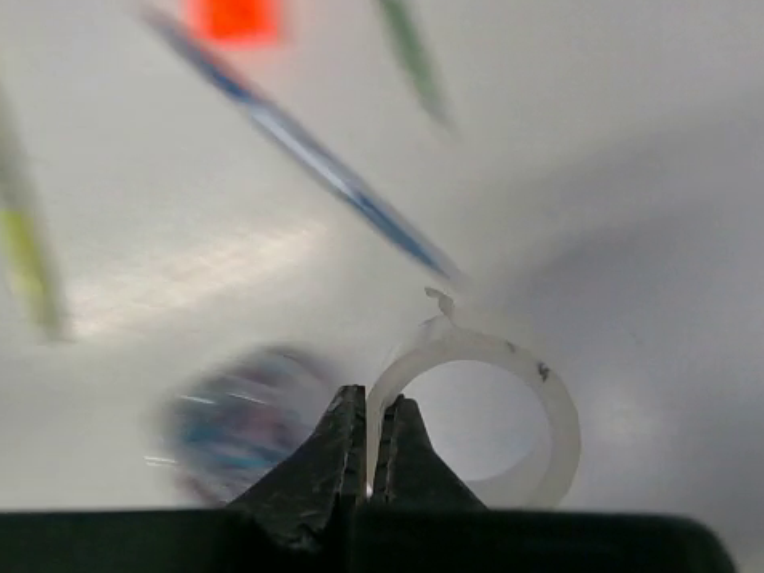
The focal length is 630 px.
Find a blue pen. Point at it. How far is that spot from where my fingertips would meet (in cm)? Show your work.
Where the fingertips would meet: at (379, 409), depth ~ 14.9 cm
Blue pen: at (271, 120), depth ~ 23.8 cm
Ahead = object depth - fingertip depth = 23.8 - 14.9 = 8.9 cm
Right of the fingertips ~ -4.5 cm
Down from the fingertips ~ -9.9 cm
Distance = sqrt(ahead**2 + right**2 + down**2) = sqrt(8.9**2 + (-4.5)**2 + (-9.9)**2) = 14.1 cm
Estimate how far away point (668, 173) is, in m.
0.245
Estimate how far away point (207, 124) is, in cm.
23.9
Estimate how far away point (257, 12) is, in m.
0.233
